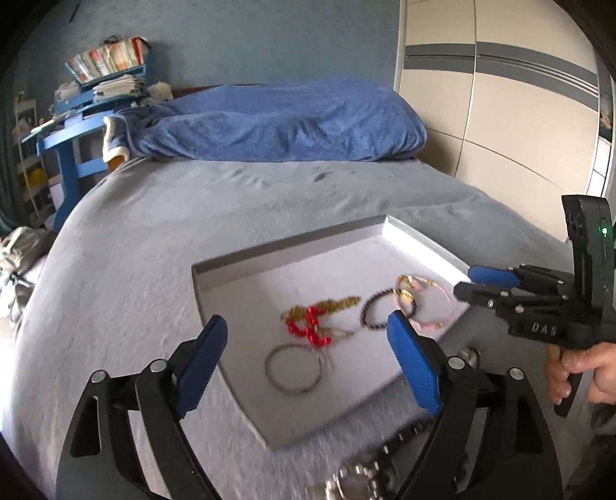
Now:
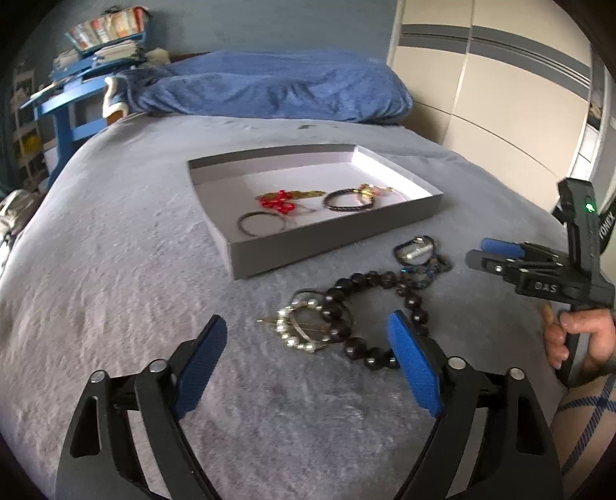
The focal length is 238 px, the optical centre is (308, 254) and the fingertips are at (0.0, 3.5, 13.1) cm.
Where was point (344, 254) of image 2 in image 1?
[389, 398]
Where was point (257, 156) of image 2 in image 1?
[273, 249]
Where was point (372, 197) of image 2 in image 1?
[413, 299]
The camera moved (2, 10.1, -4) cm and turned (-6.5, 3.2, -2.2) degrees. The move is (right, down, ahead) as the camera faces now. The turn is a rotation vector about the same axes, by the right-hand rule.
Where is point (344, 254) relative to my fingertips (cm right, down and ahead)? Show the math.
In image 1: (389, 398)
Lens distortion: too large to triangulate
Depth by eye ≈ 21.5 cm
Right of the camera = (x - centre x) * depth / focal length = (344 - 308) * 21.5 / 238 = 3.3 cm
Down from the camera = (y - centre y) * depth / focal length = (254 - 254) * 21.5 / 238 = 0.0 cm
Offset = (right, down, depth) - fingertips = (3.3, 0.0, 21.5) - (0.0, 3.5, 13.1) = (3.3, -3.5, 8.4) cm
Between the fingers? no
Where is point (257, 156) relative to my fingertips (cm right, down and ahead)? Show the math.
In image 1: (273, 249)
Lens distortion: too large to triangulate
Depth by eye ≈ 31.0 cm
Right of the camera ≈ -7.2 cm
Down from the camera ≈ -13.8 cm
Offset = (right, down, depth) - fingertips = (-7.2, -13.8, 31.0) - (0.0, 3.5, 13.1) = (-7.2, -17.3, 17.9) cm
Between the fingers? no
